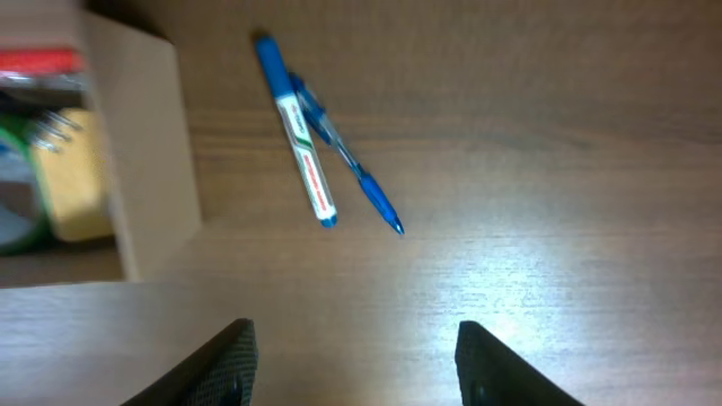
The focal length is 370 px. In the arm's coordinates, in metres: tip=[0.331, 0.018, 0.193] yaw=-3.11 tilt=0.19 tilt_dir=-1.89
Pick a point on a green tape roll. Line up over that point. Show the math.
Green tape roll: pixel (18, 191)
Going straight down, the gripper lands at: (342, 182)
Offset right in the image ≈ -0.245 m
Offset up in the image ≈ -0.005 m
Image right, in the arm's axes = (cos(yaw), sin(yaw)) = (cos(-3.11), sin(-3.11)) = (-1.000, -0.032)
Image up, in the arm's axes = (-sin(yaw), cos(yaw)) = (0.032, -1.000)
Move = offset right × image right + offset up × image up = -0.245 × (-1.000, -0.032) + (-0.005) × (0.032, -1.000) = (0.245, 0.013) m
Goal = tip + move = (0.331, 0.018) + (0.245, 0.013) = (0.576, 0.031) m
Length of the move = √(0.245² + 0.013²) = 0.245 m
Lined up before moving (within 0.02 m)? 0.245 ≥ 0.02, so no
